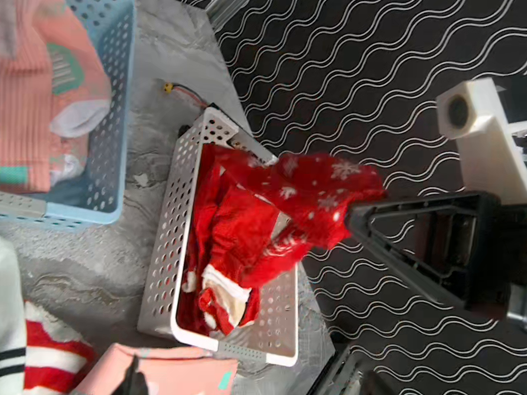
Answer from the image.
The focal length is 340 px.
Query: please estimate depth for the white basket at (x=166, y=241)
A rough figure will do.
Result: It's roughly 16 inches from the lens.
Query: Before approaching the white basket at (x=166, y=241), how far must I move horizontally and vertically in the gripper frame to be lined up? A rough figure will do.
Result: Go 4 inches left and 5 inches down.
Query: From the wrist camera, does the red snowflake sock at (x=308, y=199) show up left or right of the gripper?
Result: Hmm, right.
